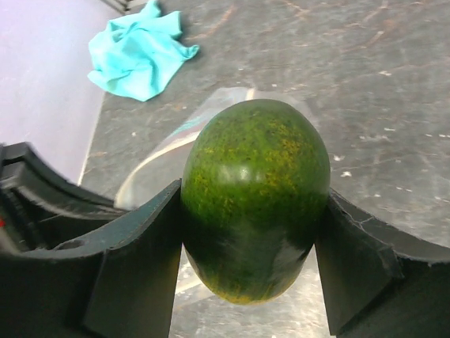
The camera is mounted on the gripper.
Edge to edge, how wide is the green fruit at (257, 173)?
approx. 5.3 centimetres
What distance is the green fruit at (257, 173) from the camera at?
approx. 9.8 centimetres
